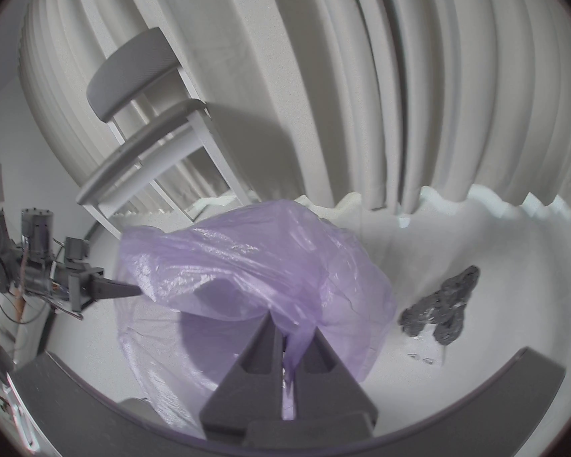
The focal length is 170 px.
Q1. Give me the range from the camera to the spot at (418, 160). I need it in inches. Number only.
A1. 12.0

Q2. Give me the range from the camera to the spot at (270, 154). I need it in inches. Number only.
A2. 19.0

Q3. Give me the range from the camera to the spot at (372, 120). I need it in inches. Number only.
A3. 11.2

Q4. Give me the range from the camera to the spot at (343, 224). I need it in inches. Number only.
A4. 20.2

